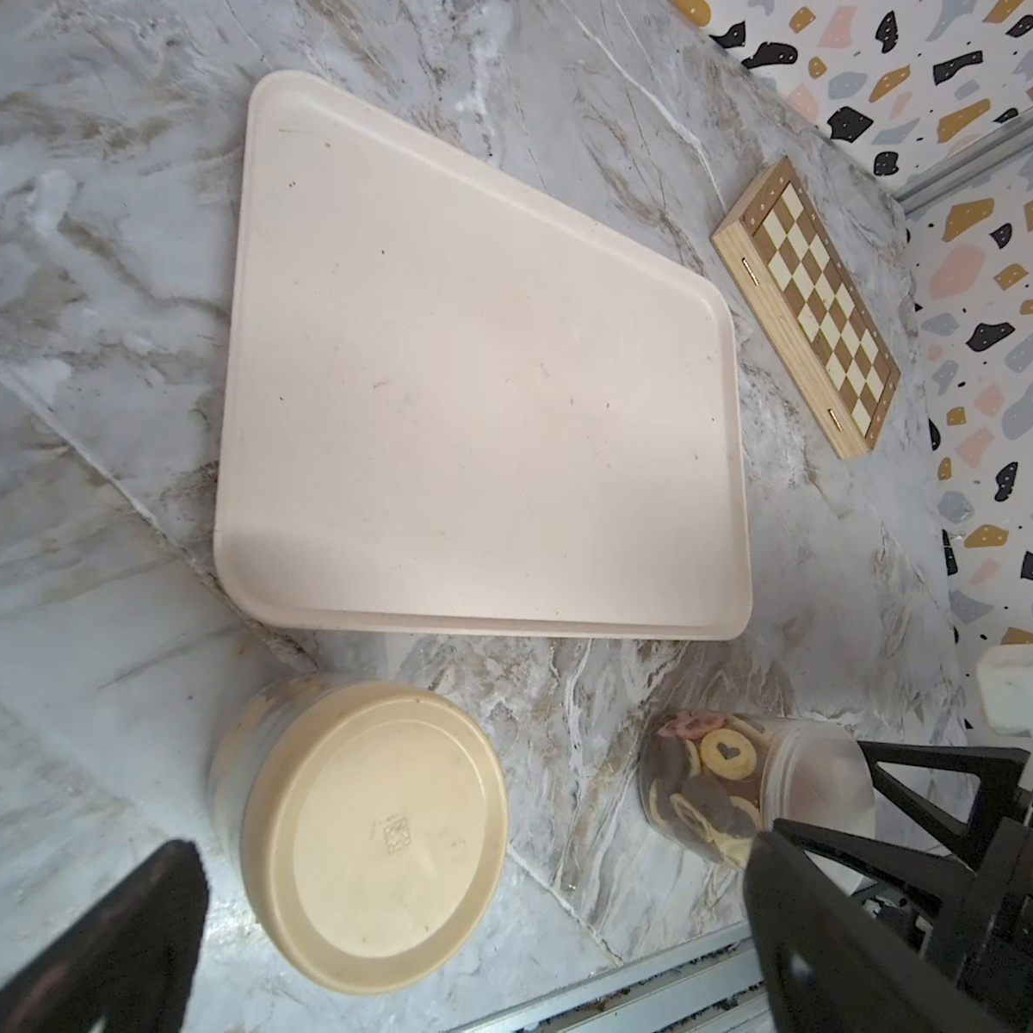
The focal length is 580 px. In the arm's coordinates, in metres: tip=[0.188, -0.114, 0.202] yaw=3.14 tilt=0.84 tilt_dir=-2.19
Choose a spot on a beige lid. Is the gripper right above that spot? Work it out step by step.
Beige lid: at (379, 798)
Going straight down, the gripper lands at: (321, 778)
Gap right in the picture ≈ 0.017 m
Gap up in the picture ≈ -0.007 m
Picture right, in the arm's axes = (cos(yaw), sin(yaw)) = (cos(3.14), sin(3.14)) = (-1.000, 0.002)
Picture up, in the arm's axes = (-sin(yaw), cos(yaw)) = (-0.002, -1.000)
Move = gap right × picture right + gap up × picture up = 0.017 × (-1.000, 0.002) + (-0.007) × (-0.002, -1.000) = (-0.017, 0.007) m
Goal = tip + move = (0.188, -0.114) + (-0.017, 0.007) = (0.171, -0.107) m
Length of the move = √((-0.017)² + 0.007²) = 0.018 m
Lined up (within 0.02 m)? 0.018 < 0.02, so yes
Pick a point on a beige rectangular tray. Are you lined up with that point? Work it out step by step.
Beige rectangular tray: at (482, 457)
Going straight down, the gripper lands at: (321, 778)
Gap right in the picture ≈ 0.121 m
Gap up in the picture ≈ 0.135 m
Picture right, in the arm's axes = (cos(yaw), sin(yaw)) = (cos(3.14), sin(3.14)) = (-1.000, 0.002)
Picture up, in the arm's axes = (-sin(yaw), cos(yaw)) = (-0.002, -1.000)
Move = gap right × picture right + gap up × picture up = 0.121 × (-1.000, 0.002) + 0.135 × (-0.002, -1.000) = (-0.121, -0.135) m
Goal = tip + move = (0.188, -0.114) + (-0.121, -0.135) = (0.067, -0.249) m
Length of the move = √((-0.121)² + (-0.135)²) = 0.181 m
Lined up (within 0.02 m)? 0.181 ≥ 0.02, so no
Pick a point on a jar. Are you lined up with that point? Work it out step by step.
Jar: at (735, 772)
Going straight down, the gripper lands at: (321, 778)
Gap right in the picture ≈ 0.241 m
Gap up in the picture ≈ -0.029 m
Picture right, in the arm's axes = (cos(yaw), sin(yaw)) = (cos(3.14), sin(3.14)) = (-1.000, 0.002)
Picture up, in the arm's axes = (-sin(yaw), cos(yaw)) = (-0.002, -1.000)
Move = gap right × picture right + gap up × picture up = 0.241 × (-1.000, 0.002) + (-0.029) × (-0.002, -1.000) = (-0.241, 0.029) m
Goal = tip + move = (0.188, -0.114) + (-0.241, 0.029) = (-0.053, -0.085) m
Length of the move = √((-0.241)² + 0.029²) = 0.243 m
Lined up (within 0.02 m)? 0.243 ≥ 0.02, so no
